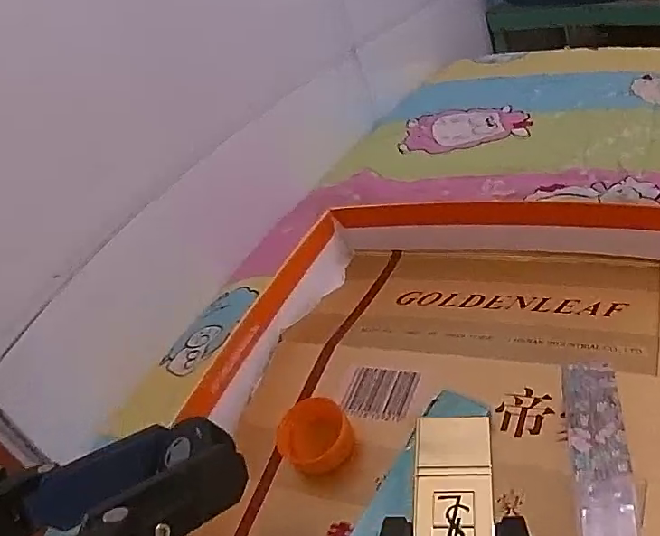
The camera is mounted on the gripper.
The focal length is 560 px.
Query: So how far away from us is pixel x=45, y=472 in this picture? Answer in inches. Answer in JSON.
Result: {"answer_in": 6.0}
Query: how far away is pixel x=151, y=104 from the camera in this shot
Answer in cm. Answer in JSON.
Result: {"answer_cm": 33.6}
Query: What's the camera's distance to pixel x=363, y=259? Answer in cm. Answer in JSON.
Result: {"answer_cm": 33.4}
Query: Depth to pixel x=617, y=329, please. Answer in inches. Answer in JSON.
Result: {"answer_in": 8.6}
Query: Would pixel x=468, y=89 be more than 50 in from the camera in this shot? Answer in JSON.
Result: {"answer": false}
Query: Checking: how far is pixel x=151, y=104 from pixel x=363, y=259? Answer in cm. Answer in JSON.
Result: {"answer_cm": 17.2}
